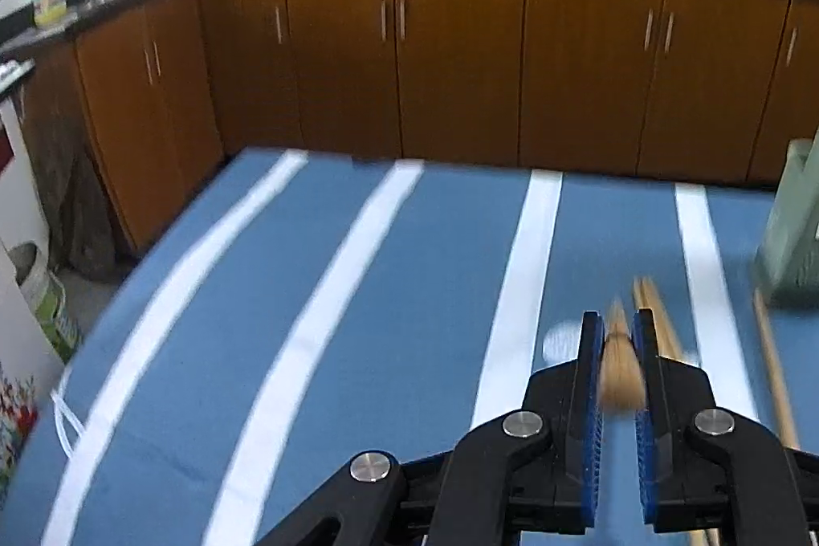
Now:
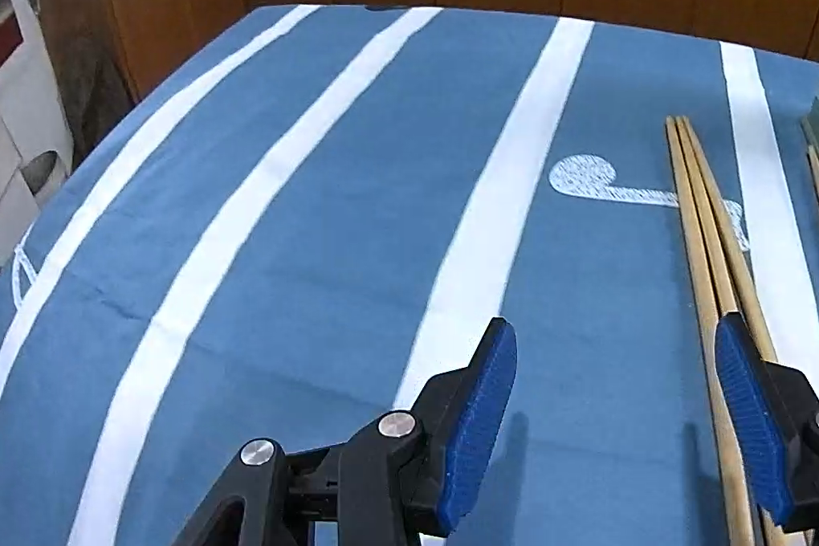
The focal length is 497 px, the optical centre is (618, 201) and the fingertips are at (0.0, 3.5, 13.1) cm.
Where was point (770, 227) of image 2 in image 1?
[722, 376]
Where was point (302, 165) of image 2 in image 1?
[329, 343]
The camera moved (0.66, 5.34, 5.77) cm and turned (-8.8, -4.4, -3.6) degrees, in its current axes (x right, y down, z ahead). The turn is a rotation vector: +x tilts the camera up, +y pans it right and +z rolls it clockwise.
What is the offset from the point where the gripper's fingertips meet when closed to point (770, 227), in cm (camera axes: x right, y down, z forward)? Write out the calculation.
Match in image 1: (722, 376)
Lens distortion: too large to triangulate
Estimated depth ≈ 23.5 cm
Right of the camera ≈ 7.4 cm
Down from the camera ≈ 1.3 cm
From the fingertips = (right, down, depth) - fingertips = (7.4, 1.3, 23.5) - (0.0, 3.5, 13.1) = (7.4, -2.2, 10.4) cm
Is that point where the fingertips would close? no
